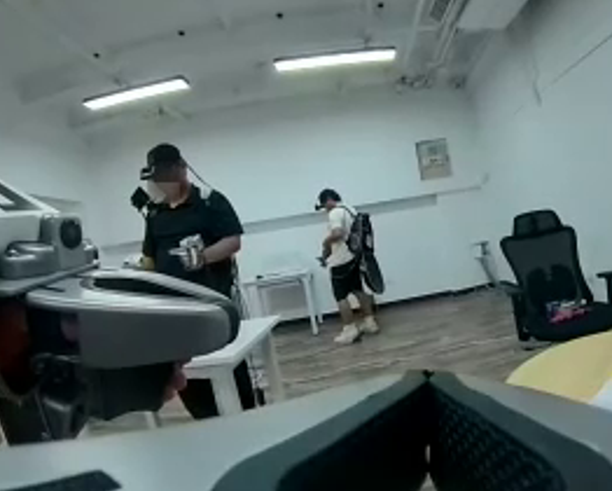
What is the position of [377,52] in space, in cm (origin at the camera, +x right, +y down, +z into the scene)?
(60.7, -188.4, 310.6)

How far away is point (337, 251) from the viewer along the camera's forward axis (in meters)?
3.515

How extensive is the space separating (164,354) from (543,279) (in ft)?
7.370

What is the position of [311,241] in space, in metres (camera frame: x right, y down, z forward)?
(0.071, -0.043, 4.747)

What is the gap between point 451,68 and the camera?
398.6 centimetres

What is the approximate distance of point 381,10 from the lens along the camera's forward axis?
3.185 m

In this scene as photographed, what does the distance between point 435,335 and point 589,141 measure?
7.231ft

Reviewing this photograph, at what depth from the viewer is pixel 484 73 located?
3.618 m

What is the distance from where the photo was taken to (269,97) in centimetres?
473.4

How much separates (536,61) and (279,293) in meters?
4.002

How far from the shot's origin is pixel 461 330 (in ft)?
10.004

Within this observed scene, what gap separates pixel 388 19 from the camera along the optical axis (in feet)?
10.829

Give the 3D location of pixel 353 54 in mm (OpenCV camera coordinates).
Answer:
(380, -1845, 3140)

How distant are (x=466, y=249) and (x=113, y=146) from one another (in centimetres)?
528.2

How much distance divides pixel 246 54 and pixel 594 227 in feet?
13.089

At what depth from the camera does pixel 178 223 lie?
5.978 ft

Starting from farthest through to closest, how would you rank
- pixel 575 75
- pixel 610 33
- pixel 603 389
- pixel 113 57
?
1. pixel 113 57
2. pixel 575 75
3. pixel 610 33
4. pixel 603 389

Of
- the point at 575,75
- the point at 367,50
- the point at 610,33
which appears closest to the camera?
the point at 610,33

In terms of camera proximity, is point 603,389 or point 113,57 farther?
point 113,57

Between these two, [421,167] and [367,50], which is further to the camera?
[421,167]

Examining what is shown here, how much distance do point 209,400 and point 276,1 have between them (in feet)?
10.999

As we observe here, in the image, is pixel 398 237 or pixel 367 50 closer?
pixel 367 50

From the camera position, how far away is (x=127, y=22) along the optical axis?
3165 mm
